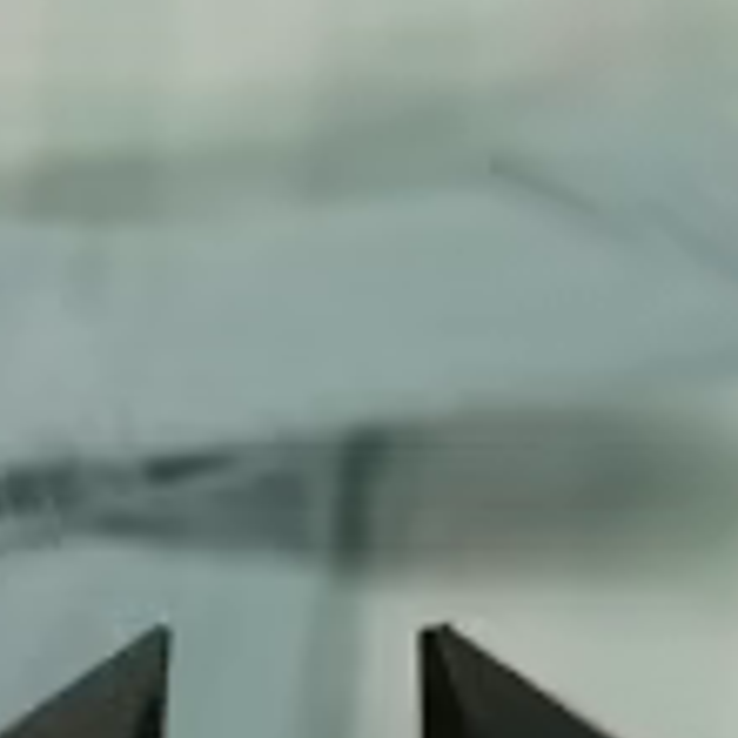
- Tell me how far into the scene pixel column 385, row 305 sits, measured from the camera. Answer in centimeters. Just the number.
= 35.5
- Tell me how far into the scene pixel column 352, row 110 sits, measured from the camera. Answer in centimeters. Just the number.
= 35.6
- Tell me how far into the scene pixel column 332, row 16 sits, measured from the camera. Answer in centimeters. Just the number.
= 35.7
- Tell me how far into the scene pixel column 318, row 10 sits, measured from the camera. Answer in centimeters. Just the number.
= 35.8
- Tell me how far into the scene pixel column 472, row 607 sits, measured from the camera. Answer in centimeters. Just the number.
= 35.0
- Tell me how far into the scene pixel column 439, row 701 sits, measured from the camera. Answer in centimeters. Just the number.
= 18.2
